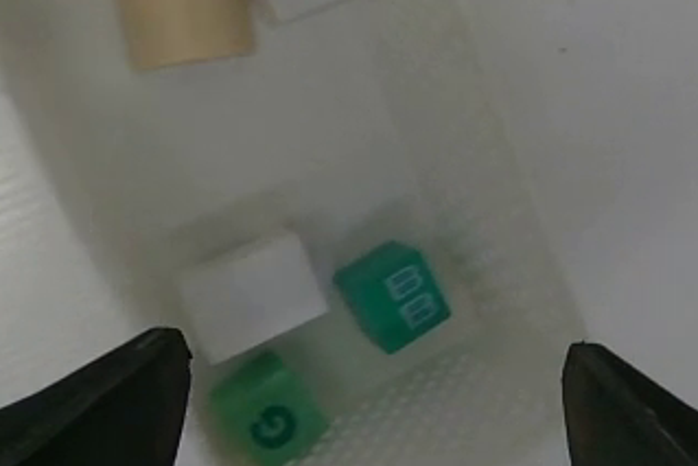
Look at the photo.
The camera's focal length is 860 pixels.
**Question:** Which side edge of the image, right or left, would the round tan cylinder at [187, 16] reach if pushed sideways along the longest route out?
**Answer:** right

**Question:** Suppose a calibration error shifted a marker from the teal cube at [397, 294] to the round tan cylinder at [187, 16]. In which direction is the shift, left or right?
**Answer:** left

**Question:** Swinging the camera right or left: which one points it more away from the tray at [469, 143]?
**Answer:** left

